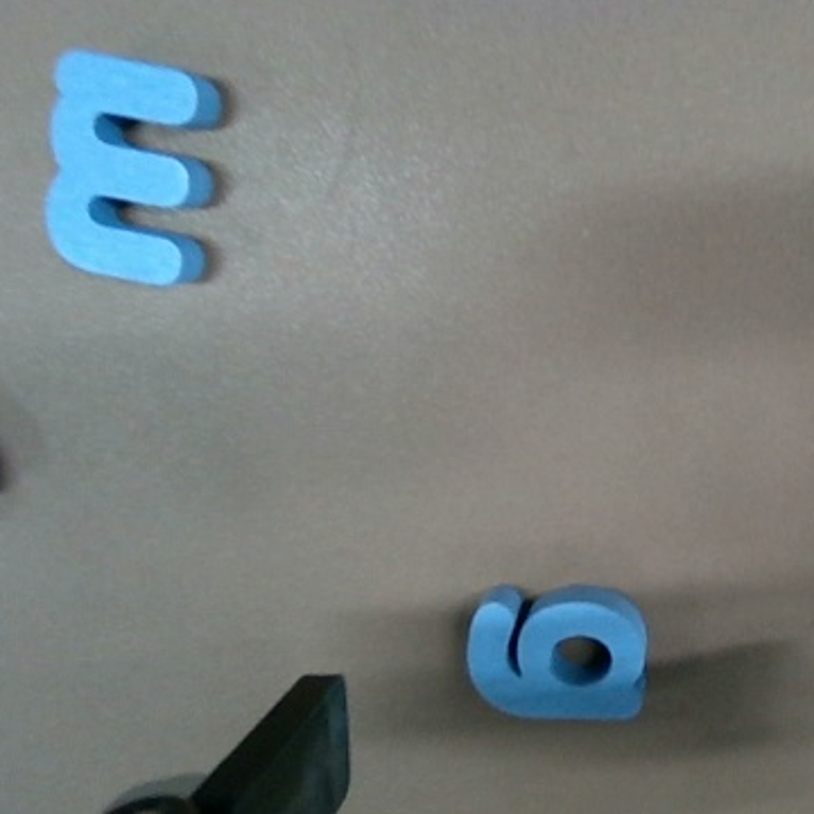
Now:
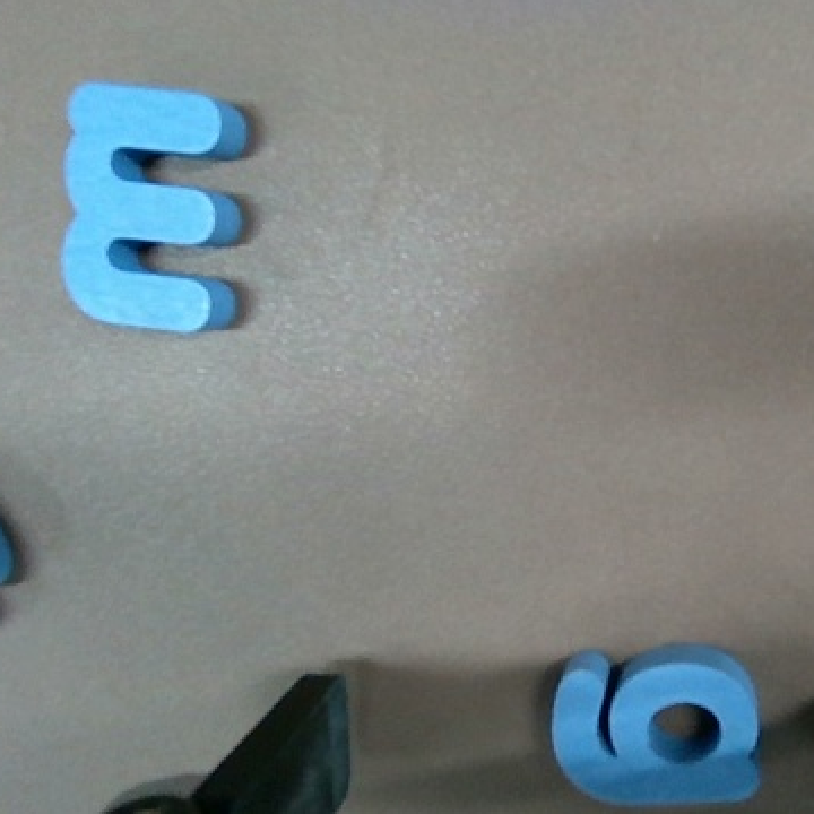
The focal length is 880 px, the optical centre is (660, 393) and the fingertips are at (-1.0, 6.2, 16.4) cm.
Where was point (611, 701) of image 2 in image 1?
[520, 630]
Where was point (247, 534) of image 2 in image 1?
[207, 465]
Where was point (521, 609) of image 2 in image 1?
[449, 545]
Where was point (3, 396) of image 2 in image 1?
out of view
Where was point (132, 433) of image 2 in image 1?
[105, 368]
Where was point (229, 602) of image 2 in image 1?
[188, 523]
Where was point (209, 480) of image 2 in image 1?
[174, 415]
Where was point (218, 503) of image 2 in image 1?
[181, 436]
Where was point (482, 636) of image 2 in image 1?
[412, 567]
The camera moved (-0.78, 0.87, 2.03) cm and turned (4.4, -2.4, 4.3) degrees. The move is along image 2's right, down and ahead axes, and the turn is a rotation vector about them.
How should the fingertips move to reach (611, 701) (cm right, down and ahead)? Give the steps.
In image 1: (520, 630)
Lens distortion: small
With the camera's turn undone = (520, 630) rotated by (-4.4, 2.4, -4.3) degrees = (576, 711)
Shift in x = 576 − 611 = -35 px
Pixels from centre = 576 − 660 = -84 px
Depth = (focal length × move right − pixels from centre × move ahead) / shift = (880 × (-0.78) − (-84) × 2.03) / (-35) = (-686.4 − (-170.52)) / (-35) = -515.88 / (-35) = 14.7 cm
Right of the camera = (x − centre x) × depth / focal length = (611 − 660) × 14.7 / 880 = -0.8 cm
Down from the camera = (y − centre y) × depth / focal length = (701 − 393) × 14.7 / 880 = 5.1 cm
Offset = (right, down, depth) − fingertips = (-0.8, 5.1, 14.7) − (-1.0, 6.2, 16.4) = (0.2, -1.1, -1.7) cm
Between the fingers? maybe
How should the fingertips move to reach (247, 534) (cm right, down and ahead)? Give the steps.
In image 1: (207, 465)
Lens distortion: small
With the camera's turn undone = (207, 465) rotated by (-4.4, 2.4, -4.3) degrees = (257, 564)
Shift in y = 564 − 534 = 30 px
Pixels from centre = 564 − 393 = 171 px
Depth = (focal length × move down − pixels from centre × move ahead) / shift = (880 × 0.87 − 171 × 2.03) / 30 = (765.6 − 347.13) / 30 = 418.47 / 30 = 13.9 cm
Right of the camera = (x − centre x) × depth / focal length = (247 − 660) × 13.9 / 880 = -6.5 cm
Down from the camera = (y − centre y) × depth / focal length = (534 − 393) × 13.9 / 880 = 2.2 cm
Offset = (right, down, depth) − fingertips = (-6.5, 2.2, 13.9) − (-1.0, 6.2, 16.4) = (-5.5, -4.0, -2.5) cm
Between the fingers? no
